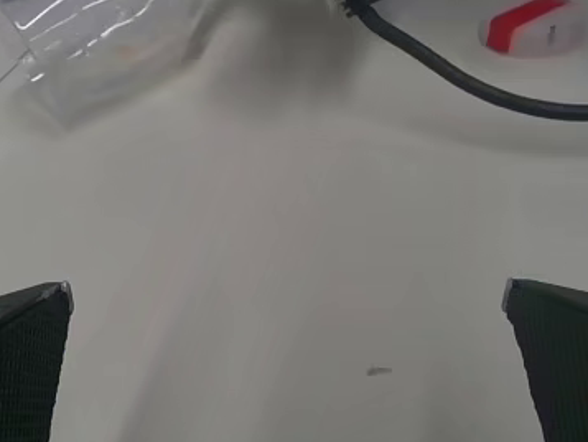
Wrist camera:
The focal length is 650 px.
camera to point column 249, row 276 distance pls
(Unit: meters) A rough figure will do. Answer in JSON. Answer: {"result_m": 0.21}
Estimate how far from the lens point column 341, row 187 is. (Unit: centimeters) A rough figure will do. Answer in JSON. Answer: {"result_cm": 23}
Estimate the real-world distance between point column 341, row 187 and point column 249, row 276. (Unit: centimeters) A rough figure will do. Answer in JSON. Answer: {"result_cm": 5}
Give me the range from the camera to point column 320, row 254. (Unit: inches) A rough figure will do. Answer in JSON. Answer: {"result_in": 8}
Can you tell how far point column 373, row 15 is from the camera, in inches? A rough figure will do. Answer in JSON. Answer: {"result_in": 9}
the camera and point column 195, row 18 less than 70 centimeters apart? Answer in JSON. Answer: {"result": true}
